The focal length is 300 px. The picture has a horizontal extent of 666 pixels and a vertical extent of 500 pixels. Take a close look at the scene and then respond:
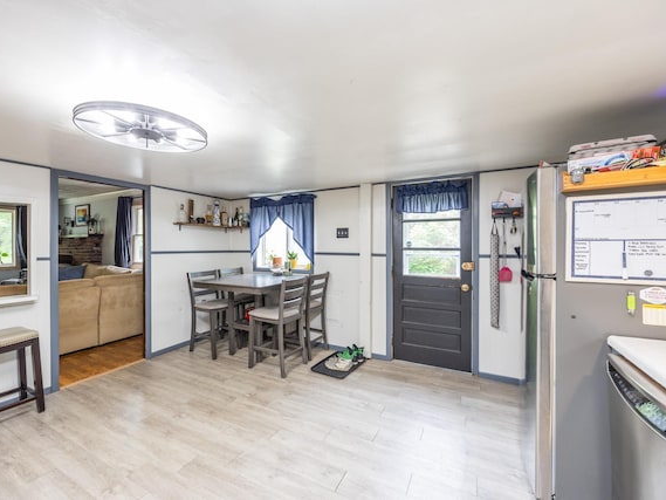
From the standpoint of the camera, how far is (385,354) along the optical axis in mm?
3501

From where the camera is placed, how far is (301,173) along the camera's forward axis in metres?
3.04

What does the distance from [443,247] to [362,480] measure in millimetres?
2293

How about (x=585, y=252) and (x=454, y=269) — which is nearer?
(x=585, y=252)

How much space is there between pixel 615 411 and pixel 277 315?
2603mm

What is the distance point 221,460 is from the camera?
1866 mm

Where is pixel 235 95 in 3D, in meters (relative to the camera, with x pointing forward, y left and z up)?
(1.41, 0.46, 0.72)

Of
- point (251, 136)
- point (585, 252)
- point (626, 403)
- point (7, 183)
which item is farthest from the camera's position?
point (7, 183)

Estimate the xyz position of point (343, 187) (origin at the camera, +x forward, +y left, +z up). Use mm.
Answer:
(3779, -129, 775)

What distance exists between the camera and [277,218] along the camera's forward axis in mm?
4238

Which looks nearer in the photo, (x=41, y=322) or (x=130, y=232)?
(x=41, y=322)

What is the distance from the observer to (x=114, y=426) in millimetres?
2193

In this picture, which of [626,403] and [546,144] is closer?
[626,403]

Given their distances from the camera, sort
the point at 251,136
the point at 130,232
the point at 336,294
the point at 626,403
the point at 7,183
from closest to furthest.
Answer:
the point at 626,403
the point at 251,136
the point at 7,183
the point at 336,294
the point at 130,232

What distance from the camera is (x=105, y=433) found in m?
2.11

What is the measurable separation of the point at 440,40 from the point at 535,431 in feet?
6.02

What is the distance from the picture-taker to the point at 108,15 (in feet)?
2.98

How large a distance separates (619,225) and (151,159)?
3.12 m

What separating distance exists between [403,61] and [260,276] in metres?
3.28

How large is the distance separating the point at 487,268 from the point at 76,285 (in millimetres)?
4562

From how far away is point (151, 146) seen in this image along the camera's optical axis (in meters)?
1.86

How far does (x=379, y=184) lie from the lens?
3492 mm

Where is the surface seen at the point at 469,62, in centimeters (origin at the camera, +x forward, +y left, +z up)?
(117, -53, 72)
